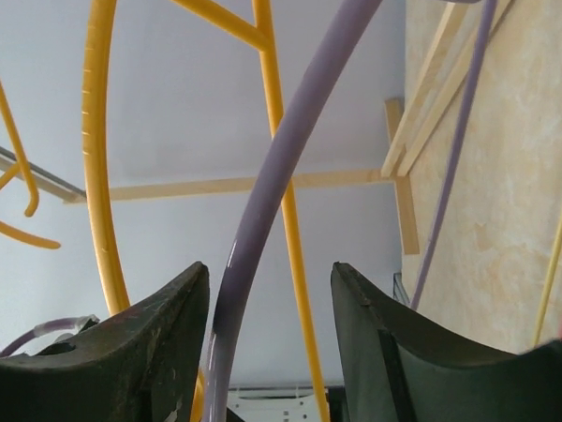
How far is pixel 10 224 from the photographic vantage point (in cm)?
84.0

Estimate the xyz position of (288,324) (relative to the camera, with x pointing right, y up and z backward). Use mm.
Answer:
(15, -248, -884)

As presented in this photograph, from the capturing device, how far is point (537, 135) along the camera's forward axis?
28.9 centimetres

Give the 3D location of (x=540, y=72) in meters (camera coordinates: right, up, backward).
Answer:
(0.181, 0.096, -0.279)

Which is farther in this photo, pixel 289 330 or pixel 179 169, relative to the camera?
pixel 289 330

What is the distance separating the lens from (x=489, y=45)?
35.0 centimetres

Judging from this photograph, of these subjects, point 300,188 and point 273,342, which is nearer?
point 300,188

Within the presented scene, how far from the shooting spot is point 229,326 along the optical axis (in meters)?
0.122

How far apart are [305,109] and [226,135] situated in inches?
25.91

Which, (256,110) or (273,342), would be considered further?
(273,342)

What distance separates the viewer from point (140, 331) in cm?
8.2

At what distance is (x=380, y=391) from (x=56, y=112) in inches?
32.44

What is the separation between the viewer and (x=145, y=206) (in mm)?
804

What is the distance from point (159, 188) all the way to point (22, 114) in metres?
0.291

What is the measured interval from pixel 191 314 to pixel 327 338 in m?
0.834

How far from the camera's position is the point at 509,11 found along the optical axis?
12.31 inches

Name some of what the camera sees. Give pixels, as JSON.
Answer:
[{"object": "pale purple hanger", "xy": [279, 172]}]

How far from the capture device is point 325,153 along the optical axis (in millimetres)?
751
